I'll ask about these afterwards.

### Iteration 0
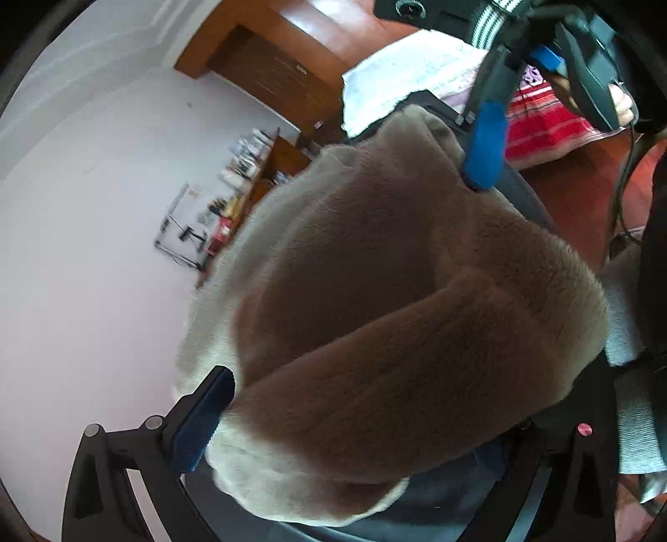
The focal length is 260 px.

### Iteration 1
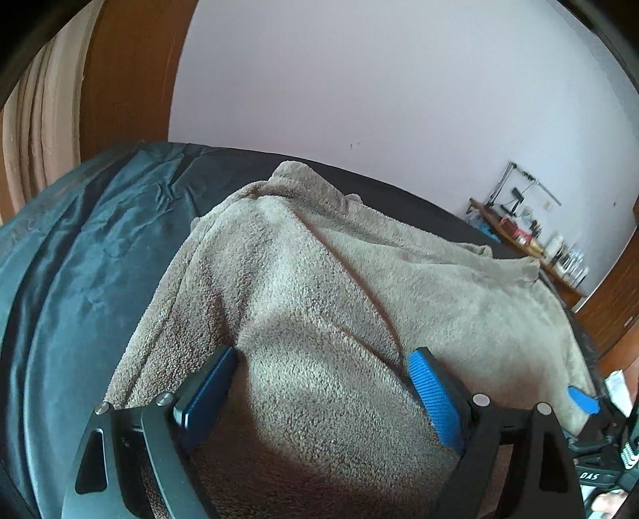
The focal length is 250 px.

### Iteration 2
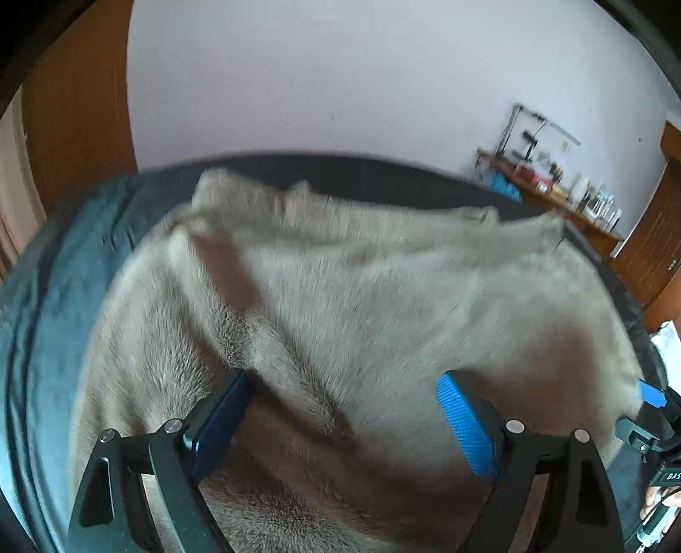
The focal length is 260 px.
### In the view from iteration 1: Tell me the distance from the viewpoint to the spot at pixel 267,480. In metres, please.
0.07

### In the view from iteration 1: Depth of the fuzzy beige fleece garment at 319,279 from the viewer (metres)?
0.13

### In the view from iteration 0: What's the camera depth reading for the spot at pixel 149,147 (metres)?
1.52

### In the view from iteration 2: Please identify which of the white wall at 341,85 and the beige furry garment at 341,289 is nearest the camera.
beige furry garment

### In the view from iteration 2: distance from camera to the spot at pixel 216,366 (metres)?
0.11

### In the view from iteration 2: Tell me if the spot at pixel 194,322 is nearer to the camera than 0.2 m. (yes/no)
yes

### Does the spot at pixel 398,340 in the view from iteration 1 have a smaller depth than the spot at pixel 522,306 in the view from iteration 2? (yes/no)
yes

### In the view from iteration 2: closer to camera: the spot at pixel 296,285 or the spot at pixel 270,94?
spot at pixel 296,285

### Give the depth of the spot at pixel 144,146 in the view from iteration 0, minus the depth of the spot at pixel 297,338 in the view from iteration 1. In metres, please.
1.37

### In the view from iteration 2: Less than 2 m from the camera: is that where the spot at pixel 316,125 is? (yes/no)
yes

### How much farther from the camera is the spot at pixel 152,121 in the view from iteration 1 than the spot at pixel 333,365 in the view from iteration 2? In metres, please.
0.94

